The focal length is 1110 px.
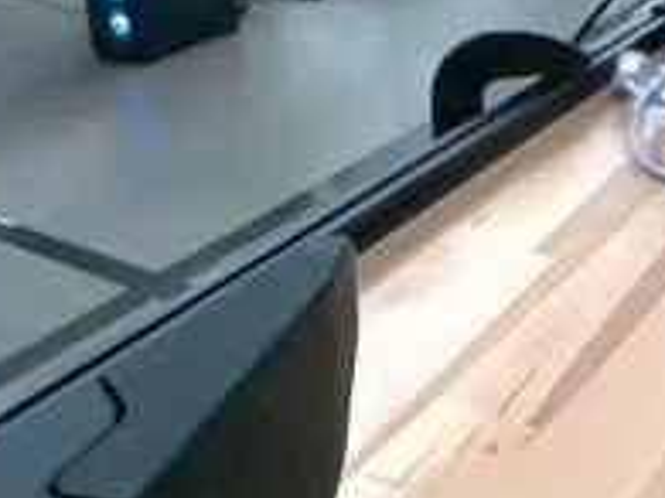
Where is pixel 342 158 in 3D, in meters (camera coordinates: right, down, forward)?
(0.030, -0.211, 2.566)

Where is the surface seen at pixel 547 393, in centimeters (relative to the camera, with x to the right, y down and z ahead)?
(8.2, 5.4, 41.8)

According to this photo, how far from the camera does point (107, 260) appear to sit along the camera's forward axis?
222.4 centimetres

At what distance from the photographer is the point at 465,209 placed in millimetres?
570

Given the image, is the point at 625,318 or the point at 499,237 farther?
the point at 499,237

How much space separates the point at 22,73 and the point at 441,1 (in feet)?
4.338

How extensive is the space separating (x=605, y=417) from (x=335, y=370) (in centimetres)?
32.1

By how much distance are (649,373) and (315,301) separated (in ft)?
1.162

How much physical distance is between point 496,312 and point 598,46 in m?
0.320

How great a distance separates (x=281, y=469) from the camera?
0.280 feet

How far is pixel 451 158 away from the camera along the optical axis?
23.44 inches

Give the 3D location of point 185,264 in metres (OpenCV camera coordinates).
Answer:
(-0.268, 0.023, 2.178)

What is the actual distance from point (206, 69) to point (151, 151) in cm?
59.6

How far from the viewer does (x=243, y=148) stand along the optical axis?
2.662m

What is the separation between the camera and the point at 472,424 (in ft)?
1.344

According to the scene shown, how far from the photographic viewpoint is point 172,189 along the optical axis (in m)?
2.498

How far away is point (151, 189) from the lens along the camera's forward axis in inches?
98.73

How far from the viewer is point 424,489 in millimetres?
381

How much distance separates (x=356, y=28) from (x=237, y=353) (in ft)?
11.242
